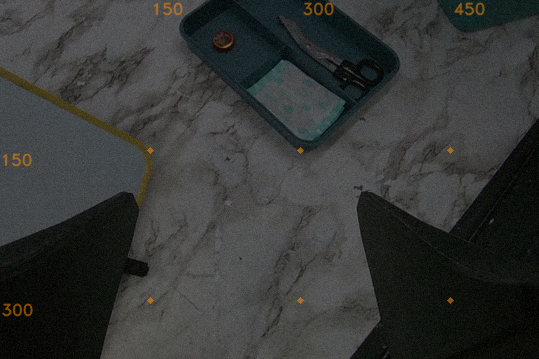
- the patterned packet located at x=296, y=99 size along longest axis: 9 cm.
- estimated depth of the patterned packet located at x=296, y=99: 41 cm.
